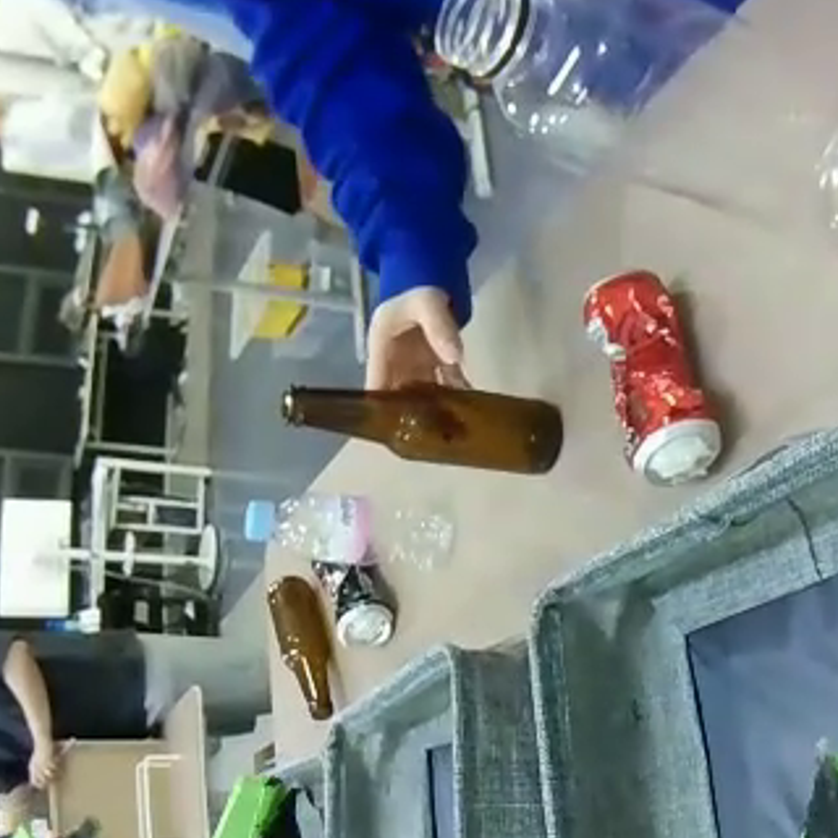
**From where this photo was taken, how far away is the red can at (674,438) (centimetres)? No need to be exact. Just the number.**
49

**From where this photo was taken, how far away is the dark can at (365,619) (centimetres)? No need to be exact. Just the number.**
90

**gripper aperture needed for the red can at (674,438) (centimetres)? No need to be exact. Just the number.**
5

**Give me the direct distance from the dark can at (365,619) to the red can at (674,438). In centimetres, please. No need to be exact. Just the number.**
49

